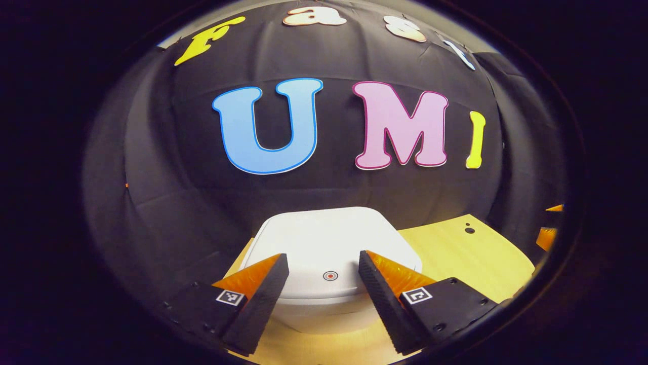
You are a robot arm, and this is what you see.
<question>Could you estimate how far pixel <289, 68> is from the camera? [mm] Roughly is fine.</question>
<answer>336 mm</answer>
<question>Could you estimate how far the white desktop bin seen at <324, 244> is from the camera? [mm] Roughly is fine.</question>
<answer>207 mm</answer>
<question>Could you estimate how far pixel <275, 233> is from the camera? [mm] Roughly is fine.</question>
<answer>243 mm</answer>
